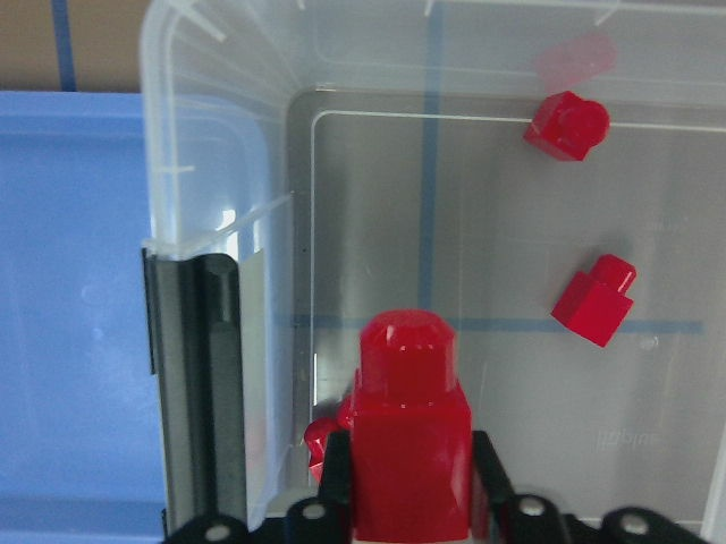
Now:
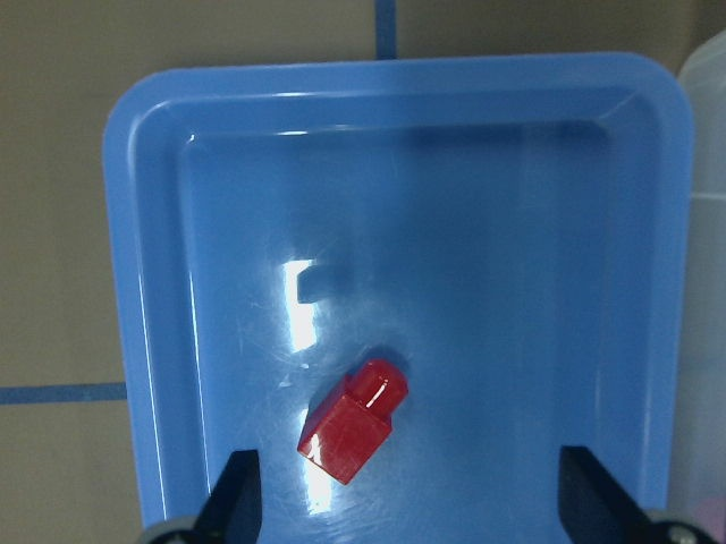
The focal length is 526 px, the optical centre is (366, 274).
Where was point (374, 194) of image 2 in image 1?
[70, 182]
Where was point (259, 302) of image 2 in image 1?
out of view
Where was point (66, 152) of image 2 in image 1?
out of view
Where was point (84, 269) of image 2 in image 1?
out of view
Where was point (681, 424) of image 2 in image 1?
[308, 366]
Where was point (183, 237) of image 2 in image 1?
out of view
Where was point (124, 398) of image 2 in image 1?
out of view
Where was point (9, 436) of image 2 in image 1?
out of view
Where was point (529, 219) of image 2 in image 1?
hidden
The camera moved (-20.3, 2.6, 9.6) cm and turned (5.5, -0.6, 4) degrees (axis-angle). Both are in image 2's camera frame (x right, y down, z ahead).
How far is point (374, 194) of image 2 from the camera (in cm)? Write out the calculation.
Match in image 1: (70, 182)
Lens distortion: small
With the camera's turn undone = (70, 182) rotated by (-5.5, 0.6, -4) degrees = (76, 254)
Disparity in x = 76 - 374 = -298 px
Pixels from centre = 76 - 366 = -290 px
Depth = (focal length * move right - pixels from centre * move ahead) / disparity = (526 * (-20.3) - (-290) * 9.6) / (-298) = (-10677.8 - (-2784)) / (-298) = -7893.8 / (-298) = 26.5 cm
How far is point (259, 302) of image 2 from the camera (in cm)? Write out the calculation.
Match in image 1: out of view, so can't triangulate
Depth ~ 27.2 cm
